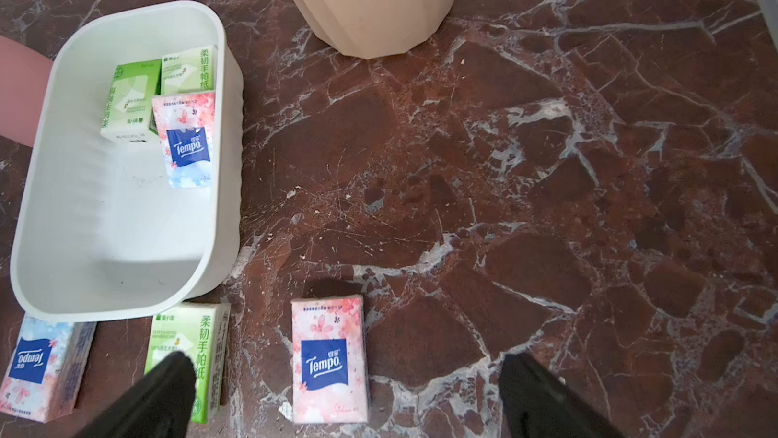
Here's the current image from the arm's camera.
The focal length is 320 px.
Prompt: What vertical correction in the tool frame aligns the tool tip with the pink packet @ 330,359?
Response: 117 mm down.

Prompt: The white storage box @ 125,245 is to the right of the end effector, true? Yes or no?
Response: No.

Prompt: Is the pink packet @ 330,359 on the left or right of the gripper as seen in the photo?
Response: Left.

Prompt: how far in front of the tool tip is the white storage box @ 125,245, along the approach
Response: 179 mm.

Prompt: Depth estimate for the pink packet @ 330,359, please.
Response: 225 mm.

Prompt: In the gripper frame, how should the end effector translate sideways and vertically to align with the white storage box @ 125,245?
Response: 208 mm left, then 97 mm down.

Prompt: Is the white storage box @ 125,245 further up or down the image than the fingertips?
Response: Up.

